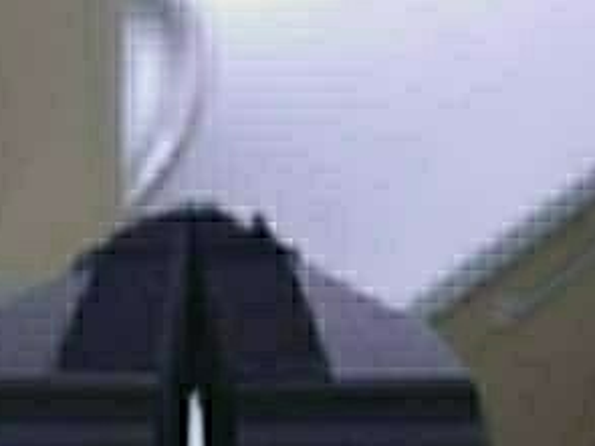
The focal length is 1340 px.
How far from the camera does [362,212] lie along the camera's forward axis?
70.5cm

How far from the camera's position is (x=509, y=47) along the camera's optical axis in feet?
2.583

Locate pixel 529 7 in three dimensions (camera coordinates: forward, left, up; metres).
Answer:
(0.808, -0.139, 0.130)

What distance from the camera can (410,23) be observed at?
0.793 metres

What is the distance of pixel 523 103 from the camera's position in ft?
2.495

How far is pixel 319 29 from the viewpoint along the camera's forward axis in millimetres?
786

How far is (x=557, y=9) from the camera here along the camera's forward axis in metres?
0.809

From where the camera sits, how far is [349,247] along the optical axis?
0.691 metres

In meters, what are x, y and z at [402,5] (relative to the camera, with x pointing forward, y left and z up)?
(0.802, -0.062, 0.130)

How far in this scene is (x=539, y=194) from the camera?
725mm

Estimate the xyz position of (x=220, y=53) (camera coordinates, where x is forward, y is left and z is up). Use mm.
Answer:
(769, 44, 98)

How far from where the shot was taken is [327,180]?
0.717 m
